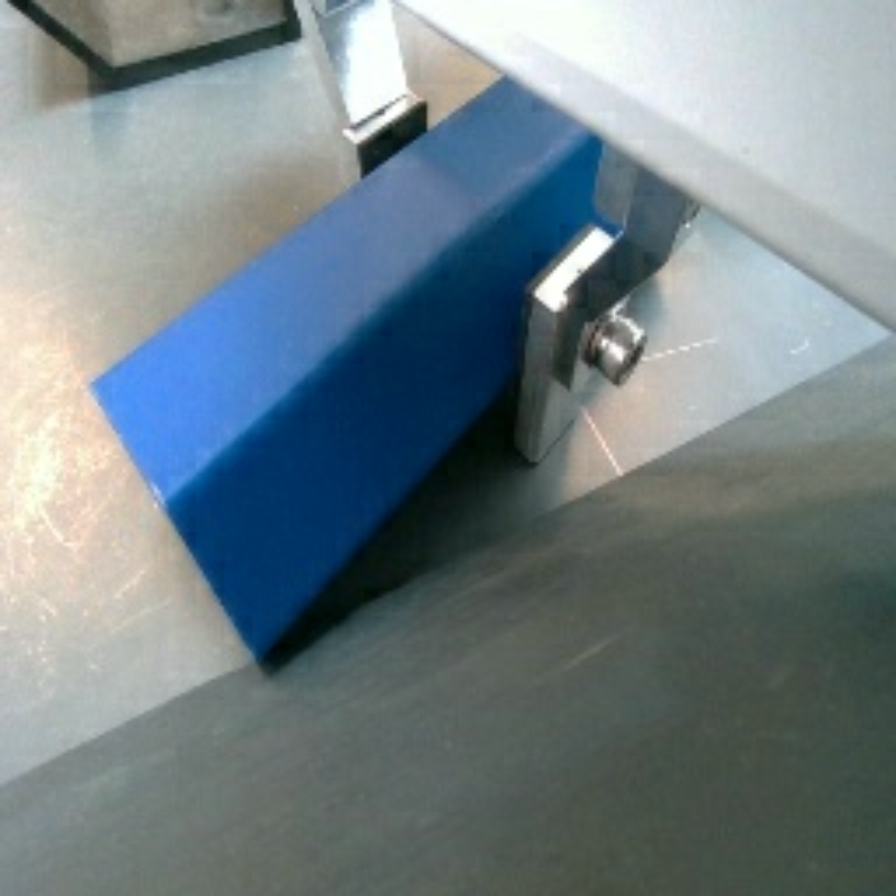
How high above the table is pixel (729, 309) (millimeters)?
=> Its height is 0 millimeters.
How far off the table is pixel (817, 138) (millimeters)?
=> It's 80 millimeters up.
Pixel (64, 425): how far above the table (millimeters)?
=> It's 0 millimeters up.
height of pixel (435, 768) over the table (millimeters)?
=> Its height is 48 millimeters.
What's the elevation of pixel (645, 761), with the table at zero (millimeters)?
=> It's 59 millimeters up.
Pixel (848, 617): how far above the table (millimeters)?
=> Its height is 58 millimeters.
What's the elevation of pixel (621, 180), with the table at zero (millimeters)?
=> It's 45 millimeters up.
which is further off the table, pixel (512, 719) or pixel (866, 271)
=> It's pixel (866, 271).
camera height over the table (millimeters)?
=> It's 112 millimeters up.
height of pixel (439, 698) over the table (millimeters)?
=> It's 40 millimeters up.
